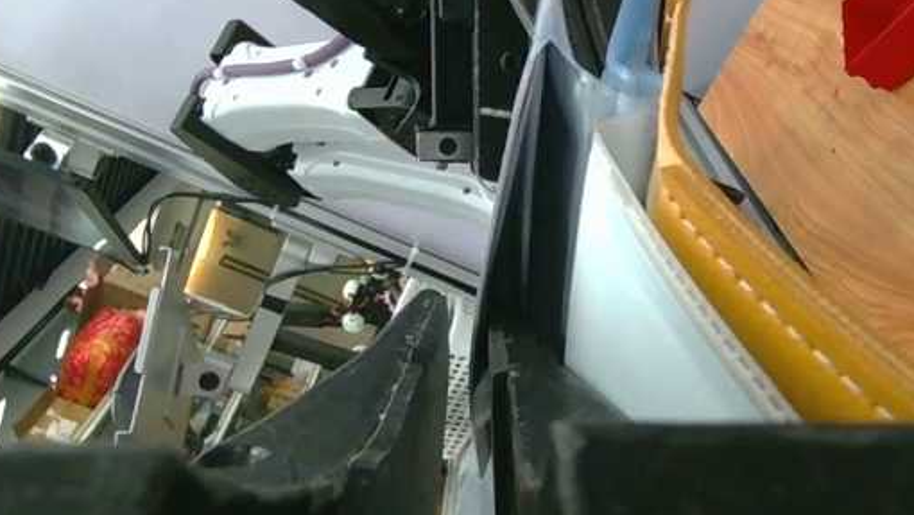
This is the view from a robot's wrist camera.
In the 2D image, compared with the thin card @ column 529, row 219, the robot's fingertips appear lower.
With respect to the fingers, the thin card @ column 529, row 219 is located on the right.
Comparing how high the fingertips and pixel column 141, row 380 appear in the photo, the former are higher.
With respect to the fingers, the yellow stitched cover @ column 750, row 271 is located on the right.
